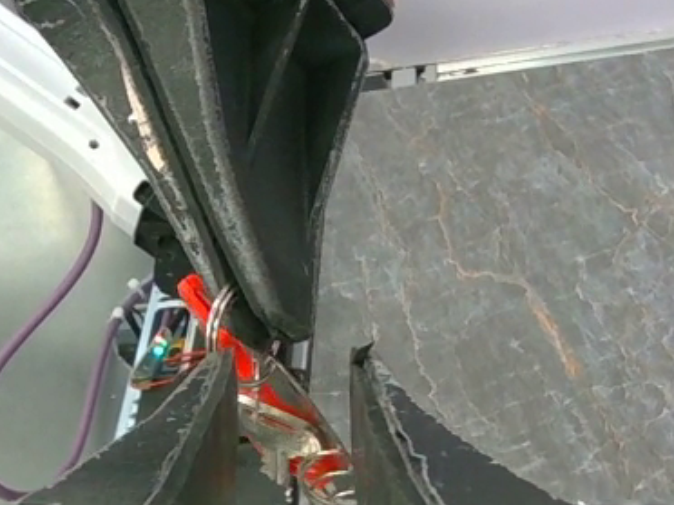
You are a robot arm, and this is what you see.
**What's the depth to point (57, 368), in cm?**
56.3 cm

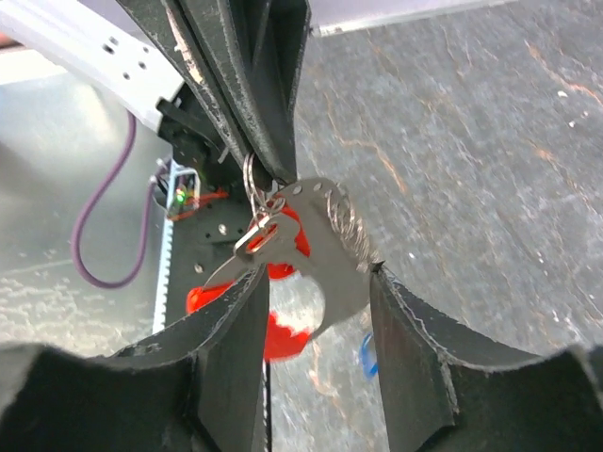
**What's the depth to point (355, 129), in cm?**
52.4 cm

